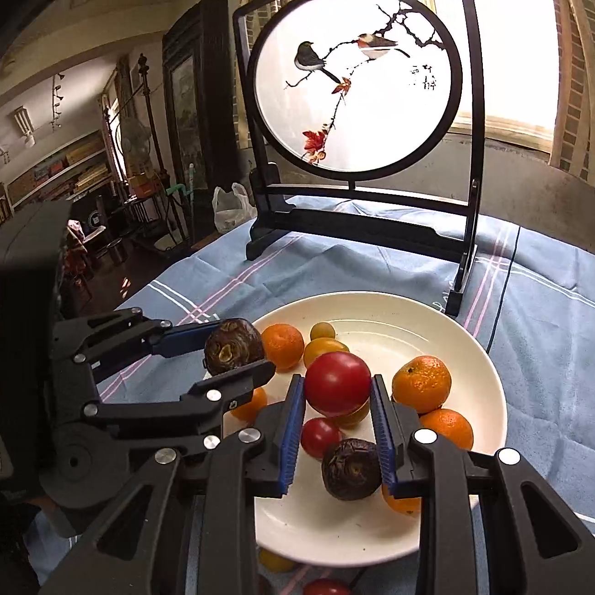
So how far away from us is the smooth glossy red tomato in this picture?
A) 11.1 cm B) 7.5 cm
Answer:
A)
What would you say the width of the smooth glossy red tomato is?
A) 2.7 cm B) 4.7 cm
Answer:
A)
